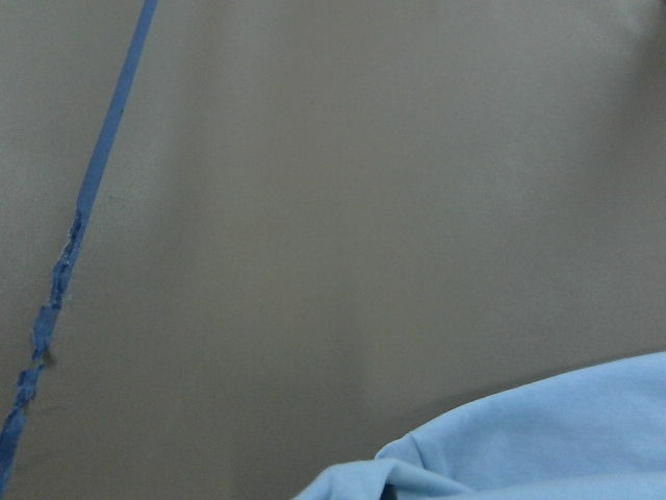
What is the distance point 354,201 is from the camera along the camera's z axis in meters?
0.27

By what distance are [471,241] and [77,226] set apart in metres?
0.21

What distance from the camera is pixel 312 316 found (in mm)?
240

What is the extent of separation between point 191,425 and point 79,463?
5.0 centimetres

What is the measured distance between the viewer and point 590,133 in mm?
289

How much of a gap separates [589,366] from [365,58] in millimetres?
224

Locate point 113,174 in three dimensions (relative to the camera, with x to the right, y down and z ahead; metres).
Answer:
(-0.126, -0.045, 0.278)

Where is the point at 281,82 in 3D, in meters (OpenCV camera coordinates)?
(-0.033, -0.108, 0.308)

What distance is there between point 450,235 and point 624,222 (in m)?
0.10

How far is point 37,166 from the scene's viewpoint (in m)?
0.28

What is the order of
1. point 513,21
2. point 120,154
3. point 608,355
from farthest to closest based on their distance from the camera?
point 513,21, point 120,154, point 608,355

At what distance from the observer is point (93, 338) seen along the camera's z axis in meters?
0.24

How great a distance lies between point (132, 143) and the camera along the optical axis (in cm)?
28.8

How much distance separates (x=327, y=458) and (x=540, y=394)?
10.1cm

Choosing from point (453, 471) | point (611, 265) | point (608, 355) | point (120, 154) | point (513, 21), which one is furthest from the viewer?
point (513, 21)

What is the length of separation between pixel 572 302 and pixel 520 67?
0.16 m

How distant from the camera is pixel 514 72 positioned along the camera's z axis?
12.23 inches

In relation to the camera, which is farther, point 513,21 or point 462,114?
point 513,21

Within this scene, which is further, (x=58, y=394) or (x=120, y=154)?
(x=120, y=154)

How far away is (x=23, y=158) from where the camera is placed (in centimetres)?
28.3

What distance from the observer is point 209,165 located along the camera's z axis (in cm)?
28.0

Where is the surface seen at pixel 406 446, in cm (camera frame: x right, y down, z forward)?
(3.1, 8.3, 20.8)
